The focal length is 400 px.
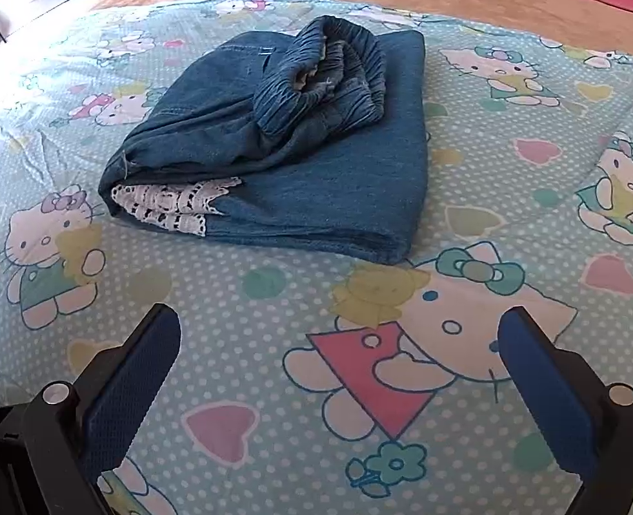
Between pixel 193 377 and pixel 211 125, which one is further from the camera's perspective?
pixel 211 125

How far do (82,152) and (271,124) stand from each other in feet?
0.663

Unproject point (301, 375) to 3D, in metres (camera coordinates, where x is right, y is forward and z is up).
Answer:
(-0.007, 0.160, -0.049)

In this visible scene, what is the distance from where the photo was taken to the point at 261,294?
0.609 ft

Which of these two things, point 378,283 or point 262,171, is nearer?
point 378,283

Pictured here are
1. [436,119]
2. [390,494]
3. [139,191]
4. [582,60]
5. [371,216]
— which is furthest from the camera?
[582,60]

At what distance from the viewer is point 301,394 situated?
15.5 cm

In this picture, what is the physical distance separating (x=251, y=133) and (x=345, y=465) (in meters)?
0.168

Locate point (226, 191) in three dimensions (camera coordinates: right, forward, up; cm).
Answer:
(-4.8, 20.6, 3.4)

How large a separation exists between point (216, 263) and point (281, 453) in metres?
0.103

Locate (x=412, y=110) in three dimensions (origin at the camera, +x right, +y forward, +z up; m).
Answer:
(0.061, 0.233, 0.092)

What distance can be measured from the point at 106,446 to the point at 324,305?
120 millimetres

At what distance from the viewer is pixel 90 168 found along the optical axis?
0.277 metres

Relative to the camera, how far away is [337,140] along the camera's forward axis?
0.226m

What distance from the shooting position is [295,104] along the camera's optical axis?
19.5 centimetres

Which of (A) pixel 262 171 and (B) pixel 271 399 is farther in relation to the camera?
(A) pixel 262 171

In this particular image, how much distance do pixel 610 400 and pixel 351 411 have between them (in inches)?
3.99

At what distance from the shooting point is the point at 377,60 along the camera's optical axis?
0.243 m

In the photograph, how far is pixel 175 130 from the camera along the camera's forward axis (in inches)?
8.11

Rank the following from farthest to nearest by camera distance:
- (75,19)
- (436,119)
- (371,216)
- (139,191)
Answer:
(75,19) > (436,119) > (139,191) > (371,216)

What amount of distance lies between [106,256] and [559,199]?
0.277 metres

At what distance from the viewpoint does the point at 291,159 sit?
0.725 ft

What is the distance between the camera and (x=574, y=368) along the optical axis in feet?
0.246
